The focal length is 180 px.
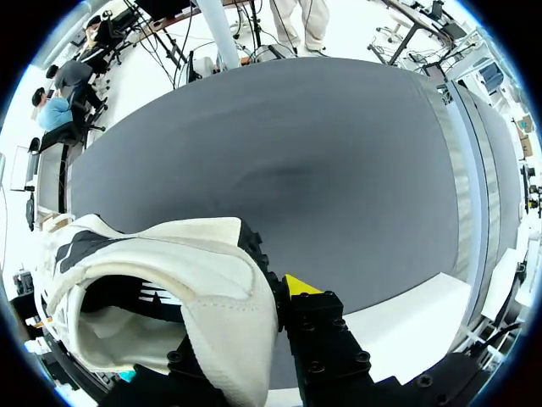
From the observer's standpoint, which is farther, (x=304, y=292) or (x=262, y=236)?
(x=262, y=236)

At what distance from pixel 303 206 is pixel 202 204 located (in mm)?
215

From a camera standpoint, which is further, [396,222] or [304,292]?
[396,222]

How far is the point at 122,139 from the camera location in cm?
39.5

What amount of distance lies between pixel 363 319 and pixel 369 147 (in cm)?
42.4

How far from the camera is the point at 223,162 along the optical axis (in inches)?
14.56

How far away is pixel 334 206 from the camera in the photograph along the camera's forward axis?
0.355m

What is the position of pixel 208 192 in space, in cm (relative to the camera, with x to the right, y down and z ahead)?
(-13.1, -3.4, 37.2)

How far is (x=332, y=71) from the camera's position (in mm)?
354

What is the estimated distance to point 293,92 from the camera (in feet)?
1.182

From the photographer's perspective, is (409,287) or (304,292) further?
(409,287)

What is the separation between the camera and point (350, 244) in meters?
0.352

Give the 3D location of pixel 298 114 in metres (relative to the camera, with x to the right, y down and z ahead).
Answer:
(0.065, -0.208, 0.359)

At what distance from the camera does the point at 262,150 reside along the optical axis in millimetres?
364

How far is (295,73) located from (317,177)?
0.928ft

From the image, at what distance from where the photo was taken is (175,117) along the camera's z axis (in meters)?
0.379

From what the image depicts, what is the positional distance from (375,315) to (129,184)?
2.481 feet

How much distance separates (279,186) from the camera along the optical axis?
1.188 ft

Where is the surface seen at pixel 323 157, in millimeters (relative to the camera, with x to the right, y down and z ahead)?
(113, -107, 356)

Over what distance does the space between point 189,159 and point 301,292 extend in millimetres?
383

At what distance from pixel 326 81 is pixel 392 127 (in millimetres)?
206
